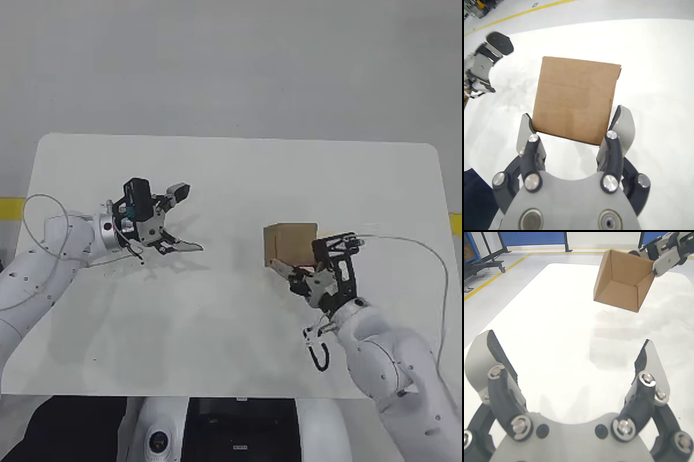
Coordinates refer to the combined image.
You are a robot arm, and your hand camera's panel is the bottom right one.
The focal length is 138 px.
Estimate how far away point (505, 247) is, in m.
3.14
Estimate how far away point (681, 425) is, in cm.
18.2
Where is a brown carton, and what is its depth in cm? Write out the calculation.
Position in the image: (625, 281)
Endpoints: (617, 307), (632, 254)
Size in pixels = sqrt((632 - 617)^2 + (307 - 254)^2) = 55 px
True size: about 8.0 cm
Depth = focal length * true size / size in pixels = 138 * 8.0 / 55 = 20.1 cm
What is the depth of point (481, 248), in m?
2.59
